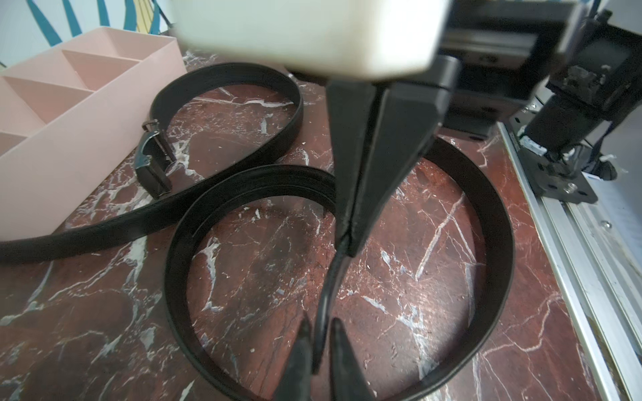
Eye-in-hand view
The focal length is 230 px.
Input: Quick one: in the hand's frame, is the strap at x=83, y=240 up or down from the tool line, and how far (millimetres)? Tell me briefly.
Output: You'd move 26 mm down.
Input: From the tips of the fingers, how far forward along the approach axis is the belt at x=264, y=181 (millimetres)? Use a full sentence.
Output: Moving straight along its axis, the tool tip reaches the level of the belt at x=264, y=181 after 164 mm.
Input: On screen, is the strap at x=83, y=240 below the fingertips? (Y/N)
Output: N.
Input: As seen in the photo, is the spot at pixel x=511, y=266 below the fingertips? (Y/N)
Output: N.
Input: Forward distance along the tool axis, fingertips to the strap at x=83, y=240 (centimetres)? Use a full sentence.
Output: The gripper's remaining advance to be level with the strap at x=83, y=240 is 9.2 cm.
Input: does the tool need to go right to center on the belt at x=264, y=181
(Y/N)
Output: N
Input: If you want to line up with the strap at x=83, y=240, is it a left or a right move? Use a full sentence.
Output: With the gripper as reference, the strap at x=83, y=240 sits to the left.
